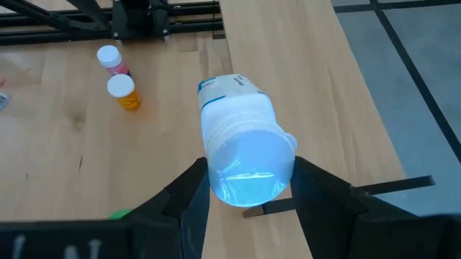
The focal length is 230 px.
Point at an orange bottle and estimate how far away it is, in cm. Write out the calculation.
Location: (120, 83)
Endpoints: (112, 77), (139, 106)
Apparent size = sqrt((139 - 112)^2 + (106 - 77)^2) = 40 px
Physical size: about 7.2 cm
Depth = focal length * physical size / apparent size = 230 * 7.2 / 40 = 41.4 cm
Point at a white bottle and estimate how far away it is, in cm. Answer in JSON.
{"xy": [250, 148], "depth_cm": 8.9}
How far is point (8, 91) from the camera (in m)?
0.463
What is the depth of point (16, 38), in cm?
49.7
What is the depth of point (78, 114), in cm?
45.4
